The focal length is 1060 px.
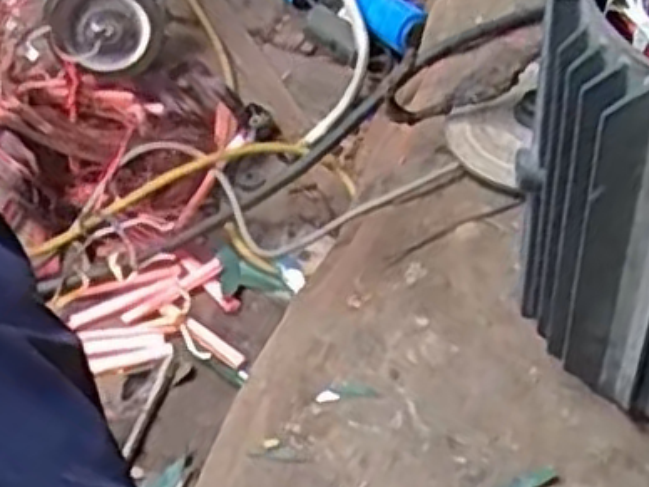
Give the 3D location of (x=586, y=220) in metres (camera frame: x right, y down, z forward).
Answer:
(0.145, -0.013, 0.573)

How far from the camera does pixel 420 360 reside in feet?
2.359

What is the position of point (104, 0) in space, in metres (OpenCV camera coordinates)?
(-0.224, -0.251, 1.123)

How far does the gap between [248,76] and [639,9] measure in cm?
70.4

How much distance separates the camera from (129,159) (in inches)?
39.87

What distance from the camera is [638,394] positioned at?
0.639m

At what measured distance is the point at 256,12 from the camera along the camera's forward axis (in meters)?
1.296

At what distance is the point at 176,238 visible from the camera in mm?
1002

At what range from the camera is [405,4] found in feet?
3.918

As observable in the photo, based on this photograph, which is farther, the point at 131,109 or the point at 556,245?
the point at 131,109

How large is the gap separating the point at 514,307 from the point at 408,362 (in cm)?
9.2

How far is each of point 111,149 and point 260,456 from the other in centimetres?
41.2

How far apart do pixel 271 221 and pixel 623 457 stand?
0.490m

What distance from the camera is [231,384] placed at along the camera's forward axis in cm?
91.6

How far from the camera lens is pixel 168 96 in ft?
3.574

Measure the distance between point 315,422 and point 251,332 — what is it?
26.1 centimetres

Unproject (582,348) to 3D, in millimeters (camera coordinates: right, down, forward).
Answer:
(166, 68, 665)

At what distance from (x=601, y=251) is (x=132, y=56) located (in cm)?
66.7

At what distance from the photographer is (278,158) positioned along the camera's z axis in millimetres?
1078
